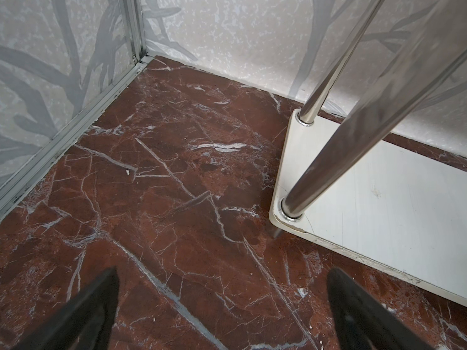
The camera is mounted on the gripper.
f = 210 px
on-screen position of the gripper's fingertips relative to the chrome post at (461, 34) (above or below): Below
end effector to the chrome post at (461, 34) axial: 1.6 inches
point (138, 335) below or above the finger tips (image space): Below
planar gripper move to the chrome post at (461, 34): Right: 4.0 inches / up: 3.6 inches
